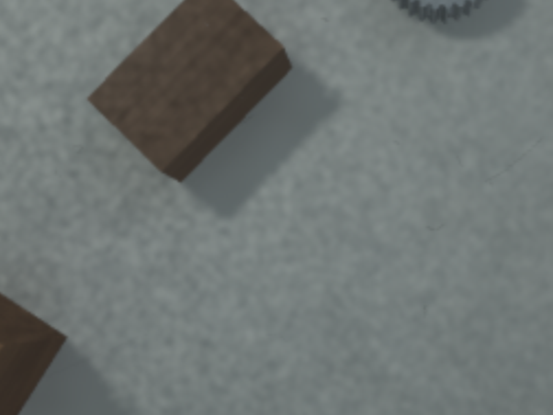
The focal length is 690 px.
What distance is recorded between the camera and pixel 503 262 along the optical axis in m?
0.225

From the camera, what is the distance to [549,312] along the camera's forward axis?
0.220 meters

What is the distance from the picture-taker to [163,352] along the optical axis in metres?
0.240

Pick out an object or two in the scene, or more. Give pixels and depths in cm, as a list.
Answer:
- block (192, 80): 22.8 cm

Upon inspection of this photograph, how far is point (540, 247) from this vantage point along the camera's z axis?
223 mm
